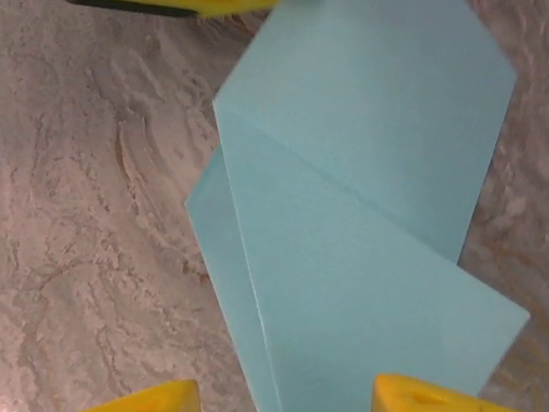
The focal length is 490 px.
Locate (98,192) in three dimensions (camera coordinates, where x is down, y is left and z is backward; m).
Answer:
(-0.005, 0.068, -0.189)

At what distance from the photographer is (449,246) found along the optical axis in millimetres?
165

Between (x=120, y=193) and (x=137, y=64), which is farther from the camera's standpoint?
(x=137, y=64)

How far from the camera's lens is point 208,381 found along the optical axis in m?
0.156

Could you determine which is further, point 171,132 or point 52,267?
point 171,132

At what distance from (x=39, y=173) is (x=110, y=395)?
9.2 centimetres

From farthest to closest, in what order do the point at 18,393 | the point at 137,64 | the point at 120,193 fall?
the point at 137,64
the point at 120,193
the point at 18,393

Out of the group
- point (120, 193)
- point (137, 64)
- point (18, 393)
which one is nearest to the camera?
point (18, 393)

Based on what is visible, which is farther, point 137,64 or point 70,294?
point 137,64

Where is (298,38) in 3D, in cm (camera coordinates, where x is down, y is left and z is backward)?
(-4.6, -0.7, -13.5)

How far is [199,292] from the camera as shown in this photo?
16.9 cm

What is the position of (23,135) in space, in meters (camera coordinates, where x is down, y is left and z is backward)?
(-0.029, 0.104, -0.203)

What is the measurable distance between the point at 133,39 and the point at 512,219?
17.4 centimetres

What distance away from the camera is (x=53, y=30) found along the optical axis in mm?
226

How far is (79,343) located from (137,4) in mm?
110

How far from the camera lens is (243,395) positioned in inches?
6.05

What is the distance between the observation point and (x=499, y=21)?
20.9cm

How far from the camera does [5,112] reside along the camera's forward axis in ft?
0.685

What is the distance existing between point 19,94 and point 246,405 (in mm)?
161

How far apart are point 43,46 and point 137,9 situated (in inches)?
4.53

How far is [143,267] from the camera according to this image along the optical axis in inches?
6.87

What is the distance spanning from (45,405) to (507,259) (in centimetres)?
16.1

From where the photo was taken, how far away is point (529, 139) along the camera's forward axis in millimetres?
184
